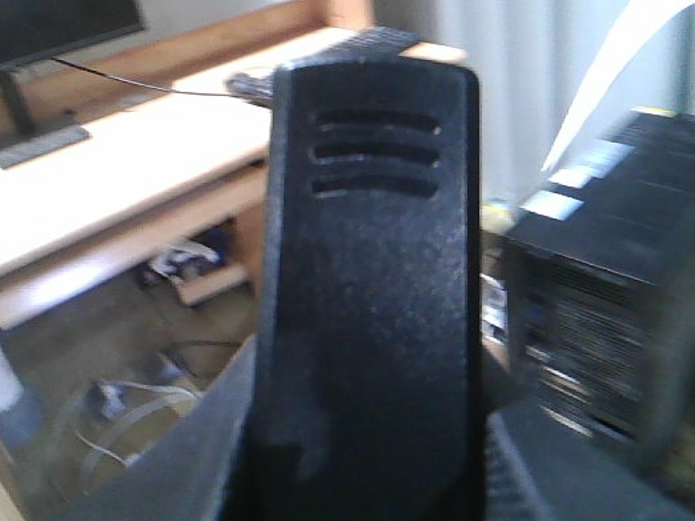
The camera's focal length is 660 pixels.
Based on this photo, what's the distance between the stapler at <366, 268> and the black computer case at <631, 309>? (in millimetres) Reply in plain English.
Best guess: 835 millimeters.
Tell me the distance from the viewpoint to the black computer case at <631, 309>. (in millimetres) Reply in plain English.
About 849 millimeters from the camera.
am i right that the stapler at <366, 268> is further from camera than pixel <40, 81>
No.
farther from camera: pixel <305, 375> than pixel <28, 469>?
No.
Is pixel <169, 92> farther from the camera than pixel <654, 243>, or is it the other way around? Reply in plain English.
The farther one is pixel <169, 92>.
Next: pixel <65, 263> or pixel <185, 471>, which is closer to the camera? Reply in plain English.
Pixel <185, 471>.
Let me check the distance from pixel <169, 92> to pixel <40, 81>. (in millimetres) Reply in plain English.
About 263 millimeters, straight-line.
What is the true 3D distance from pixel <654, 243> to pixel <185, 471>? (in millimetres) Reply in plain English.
That's roughly 920 millimeters.
